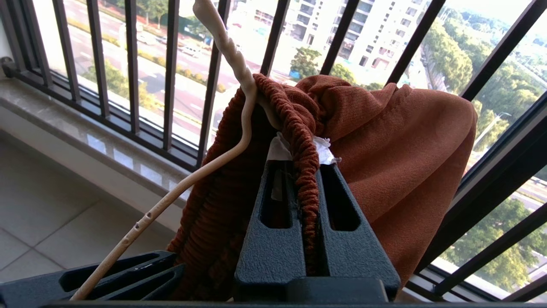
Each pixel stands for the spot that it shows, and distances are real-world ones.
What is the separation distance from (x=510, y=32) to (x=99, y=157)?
103.3 centimetres

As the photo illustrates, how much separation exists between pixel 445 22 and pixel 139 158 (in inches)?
33.07

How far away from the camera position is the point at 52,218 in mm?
915

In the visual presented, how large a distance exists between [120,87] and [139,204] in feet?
1.285

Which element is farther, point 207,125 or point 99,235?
point 99,235

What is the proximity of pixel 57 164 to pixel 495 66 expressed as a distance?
4.351 ft

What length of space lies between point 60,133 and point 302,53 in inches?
31.98

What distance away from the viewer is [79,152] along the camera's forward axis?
0.927m

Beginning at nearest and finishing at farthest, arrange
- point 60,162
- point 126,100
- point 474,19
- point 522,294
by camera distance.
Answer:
point 474,19
point 522,294
point 126,100
point 60,162

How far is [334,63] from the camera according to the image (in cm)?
56.0

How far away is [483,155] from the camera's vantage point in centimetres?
56.0

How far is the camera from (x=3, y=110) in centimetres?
98.9

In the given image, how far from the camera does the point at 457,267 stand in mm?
722

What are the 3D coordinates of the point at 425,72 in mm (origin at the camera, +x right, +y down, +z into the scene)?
(272, -150, 508)

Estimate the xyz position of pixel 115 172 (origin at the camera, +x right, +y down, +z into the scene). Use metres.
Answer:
(-0.531, 0.061, 0.906)

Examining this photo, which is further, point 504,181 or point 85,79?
point 85,79

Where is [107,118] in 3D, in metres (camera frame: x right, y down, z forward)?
(-0.545, -0.113, 0.888)

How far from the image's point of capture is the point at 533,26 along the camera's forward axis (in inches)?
16.73

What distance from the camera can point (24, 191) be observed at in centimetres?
95.6

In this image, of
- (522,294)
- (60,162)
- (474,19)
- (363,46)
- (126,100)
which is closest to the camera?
(474,19)

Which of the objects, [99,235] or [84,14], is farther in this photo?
[99,235]

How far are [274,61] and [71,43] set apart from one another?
69.2 centimetres

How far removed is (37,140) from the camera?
3.282ft
